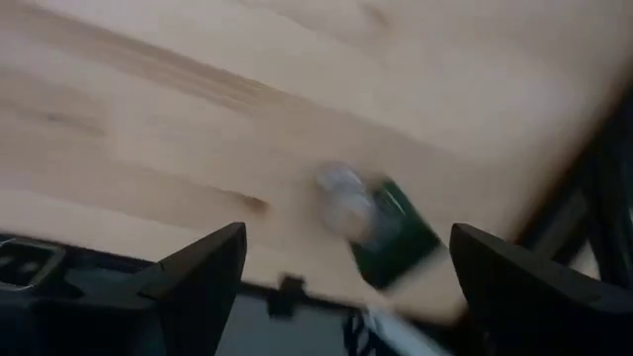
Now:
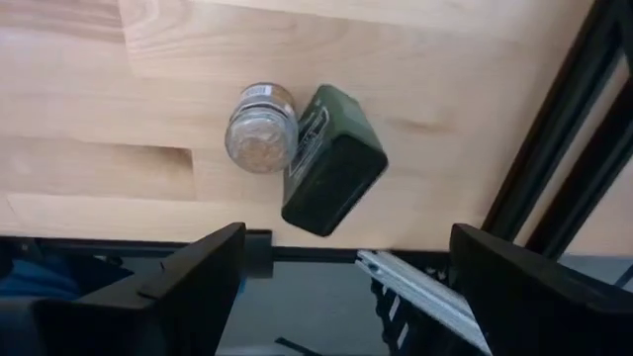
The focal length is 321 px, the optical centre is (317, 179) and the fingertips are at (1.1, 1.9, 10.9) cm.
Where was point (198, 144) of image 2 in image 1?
[278, 200]
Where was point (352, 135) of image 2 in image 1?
[429, 233]
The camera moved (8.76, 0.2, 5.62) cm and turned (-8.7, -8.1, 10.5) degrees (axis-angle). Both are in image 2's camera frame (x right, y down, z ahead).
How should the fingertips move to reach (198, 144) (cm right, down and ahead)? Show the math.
In image 1: (278, 200)
Lens distortion: small
Without the rotation = (278, 200) rotated by (8.7, 8.1, -10.5) degrees = (323, 154)
Parallax in x = 323 - 198 = 125 px
Pixels from centre = 323 - 317 = 6 px
Depth = (focal length × move right - pixels from centre × move ahead) / parallax = (321 × 8.76 - 6 × 5.62) / 125 = (2811.96 - 33.72) / 125 = 2778.24 / 125 = 22.2 cm
Right of the camera = (x - centre x) × depth / focal length = (198 - 317) × 22.2 / 321 = -8.2 cm
Down from the camera = (y - centre y) × depth / focal length = (144 - 179) × 22.2 / 321 = -2.4 cm
Offset = (right, down, depth) - fingertips = (-8.2, -2.4, 22.2) - (1.1, 1.9, 10.9) = (-9.3, -4.3, 11.3) cm
Would closing now pinch that exact spot? no
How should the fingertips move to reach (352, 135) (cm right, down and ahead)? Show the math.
In image 1: (429, 233)
Lens distortion: small
Without the rotation = (429, 233) rotated by (8.7, 8.1, -10.5) degrees = (485, 159)
Parallax in x = 485 - 352 = 133 px
Pixels from centre = 485 - 317 = 168 px
Depth = (focal length × move right - pixels from centre × move ahead) / parallax = (321 × 8.76 - 168 × 5.62) / 133 = (2811.96 - 944.16) / 133 = 1867.8 / 133 = 14.0 cm
Right of the camera = (x - centre x) × depth / focal length = (352 - 317) × 14.0 / 321 = 1.5 cm
Down from the camera = (y - centre y) × depth / focal length = (135 - 179) × 14.0 / 321 = -1.9 cm
Offset = (right, down, depth) - fingertips = (1.5, -1.9, 14.0) - (1.1, 1.9, 10.9) = (0.4, -3.8, 3.1) cm
Would closing now pinch that exact spot? no
